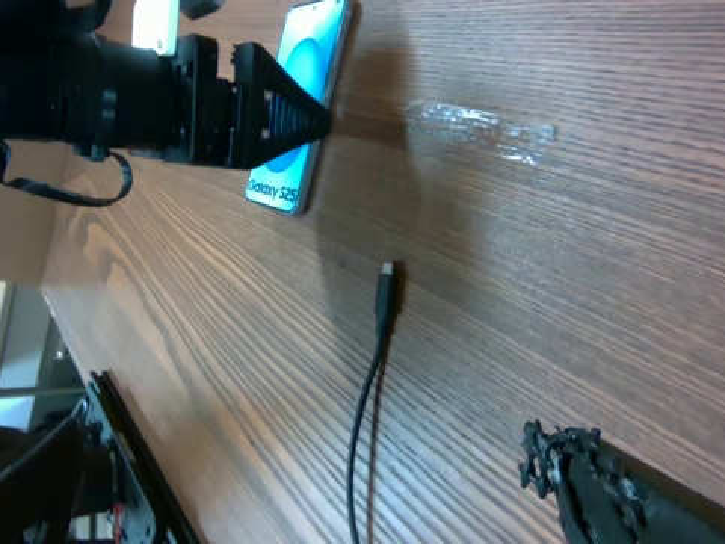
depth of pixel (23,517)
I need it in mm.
73 mm

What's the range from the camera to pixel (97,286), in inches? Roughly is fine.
24 in

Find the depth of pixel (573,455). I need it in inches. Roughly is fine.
4 in

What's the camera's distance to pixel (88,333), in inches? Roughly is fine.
24 in

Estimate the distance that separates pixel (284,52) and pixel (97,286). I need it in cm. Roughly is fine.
43 cm

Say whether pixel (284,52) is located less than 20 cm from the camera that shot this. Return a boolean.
false

